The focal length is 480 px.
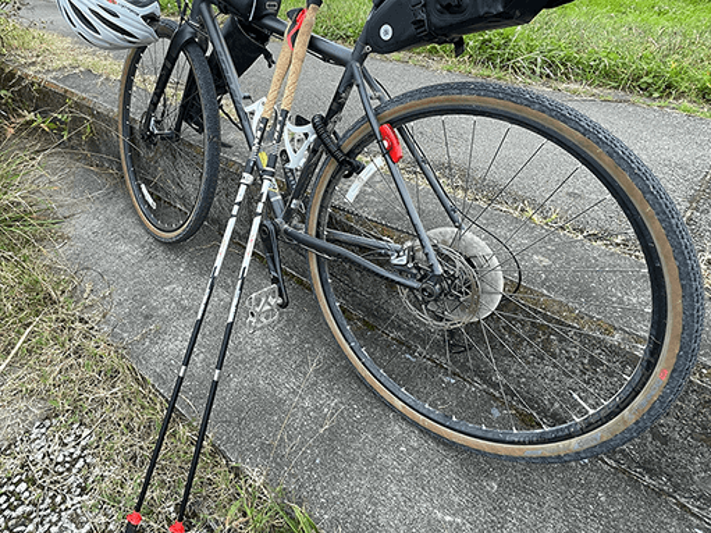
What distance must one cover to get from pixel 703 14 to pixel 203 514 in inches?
279

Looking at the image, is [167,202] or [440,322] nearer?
[440,322]

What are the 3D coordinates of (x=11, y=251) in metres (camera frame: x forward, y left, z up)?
(2.14, 1.68, 0.07)

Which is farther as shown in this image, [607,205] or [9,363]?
[607,205]

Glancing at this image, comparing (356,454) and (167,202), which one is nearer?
(356,454)

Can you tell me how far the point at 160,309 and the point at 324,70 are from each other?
2.60 m

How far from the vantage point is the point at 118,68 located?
3244 mm

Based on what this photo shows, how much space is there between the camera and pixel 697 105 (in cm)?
321

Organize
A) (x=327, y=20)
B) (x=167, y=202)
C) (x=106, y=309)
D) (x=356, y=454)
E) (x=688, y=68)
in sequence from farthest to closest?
(x=327, y=20)
(x=688, y=68)
(x=167, y=202)
(x=106, y=309)
(x=356, y=454)

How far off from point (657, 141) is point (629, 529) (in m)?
2.04

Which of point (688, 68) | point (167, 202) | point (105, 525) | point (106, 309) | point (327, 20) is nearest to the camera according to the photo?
point (105, 525)

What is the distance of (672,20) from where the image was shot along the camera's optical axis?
518cm

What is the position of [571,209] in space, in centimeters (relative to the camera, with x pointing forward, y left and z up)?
(212, -88, 25)

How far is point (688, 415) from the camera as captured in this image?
1414 mm

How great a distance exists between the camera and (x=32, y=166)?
8.11 ft

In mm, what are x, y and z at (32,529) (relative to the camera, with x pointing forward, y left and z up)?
(1338, 921, -738)

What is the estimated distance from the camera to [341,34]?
4.24 m

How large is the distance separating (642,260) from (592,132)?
825 mm

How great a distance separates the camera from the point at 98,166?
2.89 m

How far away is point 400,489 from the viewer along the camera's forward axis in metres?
1.54

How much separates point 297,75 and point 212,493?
128 centimetres

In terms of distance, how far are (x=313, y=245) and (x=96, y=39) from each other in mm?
1228

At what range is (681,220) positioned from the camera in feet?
3.88
